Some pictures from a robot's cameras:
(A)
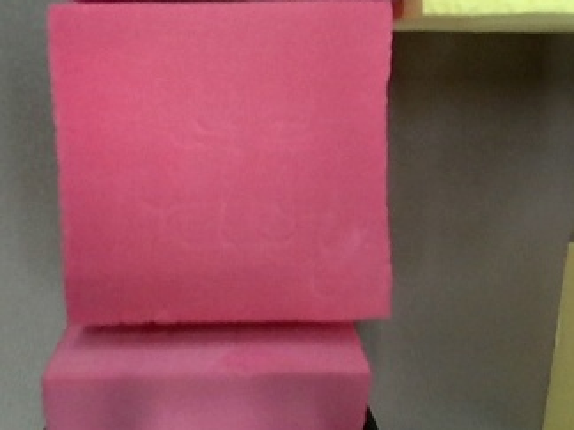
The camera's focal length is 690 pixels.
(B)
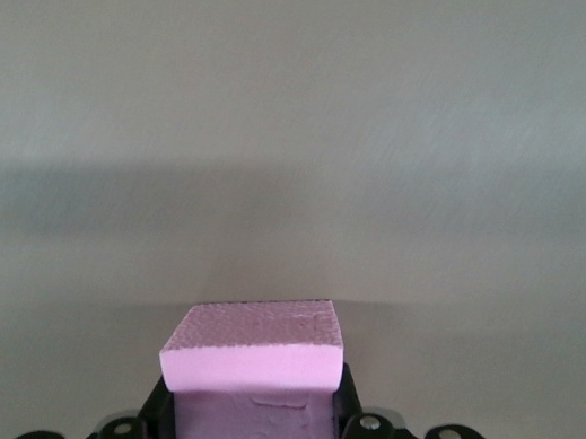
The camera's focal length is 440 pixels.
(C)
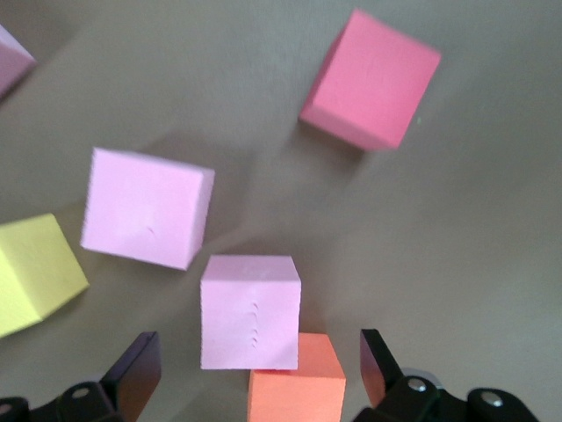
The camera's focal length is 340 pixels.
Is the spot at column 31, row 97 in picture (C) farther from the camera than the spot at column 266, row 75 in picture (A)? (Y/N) Y
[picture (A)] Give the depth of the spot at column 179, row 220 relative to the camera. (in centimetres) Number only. 12.5
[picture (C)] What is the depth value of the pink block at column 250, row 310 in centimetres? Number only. 21.3
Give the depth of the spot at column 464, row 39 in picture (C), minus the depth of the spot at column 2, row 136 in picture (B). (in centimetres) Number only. 7.5
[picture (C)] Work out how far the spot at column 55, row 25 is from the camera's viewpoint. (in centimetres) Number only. 23.4
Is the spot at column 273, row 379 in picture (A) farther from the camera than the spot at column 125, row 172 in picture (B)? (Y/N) N
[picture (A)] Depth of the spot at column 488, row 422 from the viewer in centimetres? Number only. 20.9
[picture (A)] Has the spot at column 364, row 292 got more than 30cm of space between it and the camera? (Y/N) N
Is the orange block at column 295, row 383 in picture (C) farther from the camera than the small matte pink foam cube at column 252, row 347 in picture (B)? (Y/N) Y
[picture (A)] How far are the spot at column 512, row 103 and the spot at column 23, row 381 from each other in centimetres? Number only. 15.7
